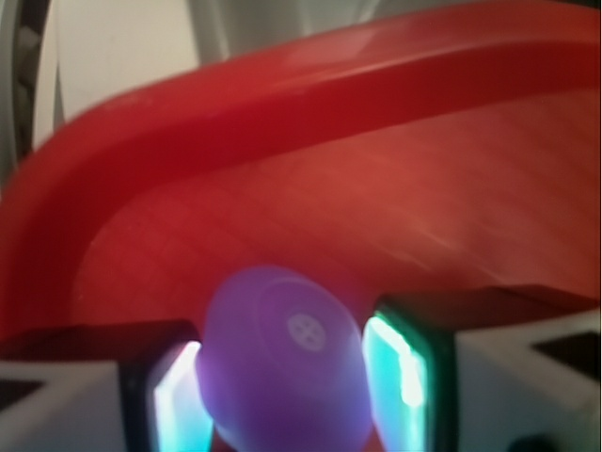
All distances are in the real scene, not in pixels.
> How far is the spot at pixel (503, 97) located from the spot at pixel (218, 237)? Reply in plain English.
Roughly 8 centimeters in a straight line.
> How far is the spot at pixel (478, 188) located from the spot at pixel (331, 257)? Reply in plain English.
Roughly 4 centimeters in a straight line.
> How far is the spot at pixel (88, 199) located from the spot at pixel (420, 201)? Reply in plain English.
Roughly 8 centimeters in a straight line.
